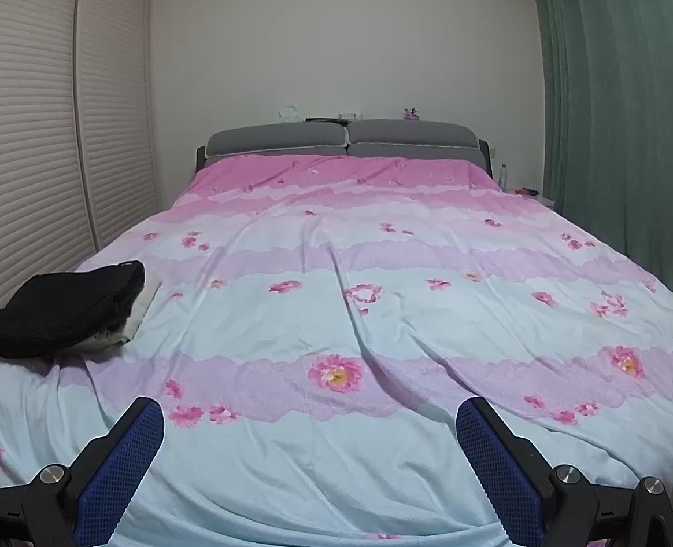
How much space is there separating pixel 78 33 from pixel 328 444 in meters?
2.115

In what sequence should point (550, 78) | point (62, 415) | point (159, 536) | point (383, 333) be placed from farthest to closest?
point (550, 78) > point (383, 333) > point (62, 415) > point (159, 536)

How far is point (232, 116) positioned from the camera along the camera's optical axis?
89.30 inches

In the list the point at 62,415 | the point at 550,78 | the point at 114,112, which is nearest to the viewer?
the point at 62,415

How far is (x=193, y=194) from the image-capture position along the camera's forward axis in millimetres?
1528

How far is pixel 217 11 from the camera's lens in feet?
6.438

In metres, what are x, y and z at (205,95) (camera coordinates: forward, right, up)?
(2.199, -0.901, 1.285)

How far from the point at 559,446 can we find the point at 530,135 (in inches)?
103.97

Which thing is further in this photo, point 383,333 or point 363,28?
point 363,28

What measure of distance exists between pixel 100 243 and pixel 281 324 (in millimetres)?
1606

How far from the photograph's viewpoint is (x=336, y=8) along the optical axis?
202.0 cm

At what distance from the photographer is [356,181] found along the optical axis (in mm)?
1571

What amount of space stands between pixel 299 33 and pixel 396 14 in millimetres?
700

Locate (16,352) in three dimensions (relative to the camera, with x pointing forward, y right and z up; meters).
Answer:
(0.408, -0.535, -0.122)

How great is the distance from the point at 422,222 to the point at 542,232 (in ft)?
1.301

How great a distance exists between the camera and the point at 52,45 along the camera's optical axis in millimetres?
1011

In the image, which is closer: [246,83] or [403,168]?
[403,168]

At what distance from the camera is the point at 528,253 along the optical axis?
2.695 ft

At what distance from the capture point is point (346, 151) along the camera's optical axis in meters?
2.118

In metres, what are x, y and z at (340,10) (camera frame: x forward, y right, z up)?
(2.025, 0.073, 1.866)

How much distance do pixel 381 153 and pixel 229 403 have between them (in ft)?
6.340

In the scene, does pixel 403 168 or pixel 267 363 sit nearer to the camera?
pixel 267 363

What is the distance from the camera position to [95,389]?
41.2 centimetres
